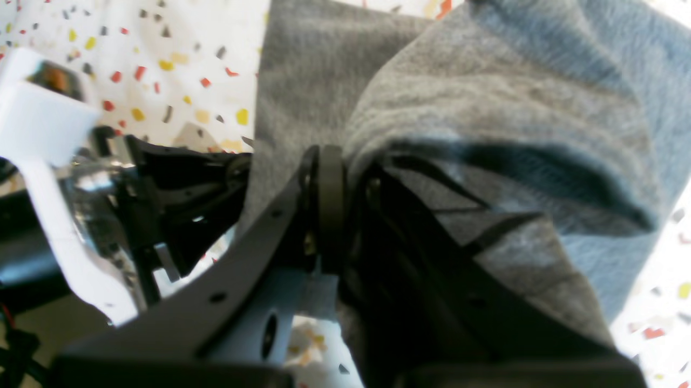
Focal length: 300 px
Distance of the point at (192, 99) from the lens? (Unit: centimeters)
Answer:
~22.0 centimeters.
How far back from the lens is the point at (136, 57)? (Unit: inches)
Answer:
~8.9 inches.
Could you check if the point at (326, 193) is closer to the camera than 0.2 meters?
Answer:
Yep.
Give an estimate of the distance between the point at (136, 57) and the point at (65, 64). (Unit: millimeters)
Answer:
~75 millimeters.
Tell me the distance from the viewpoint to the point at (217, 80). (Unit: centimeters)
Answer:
~21.2 centimeters.
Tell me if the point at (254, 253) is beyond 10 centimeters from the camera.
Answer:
Nope.
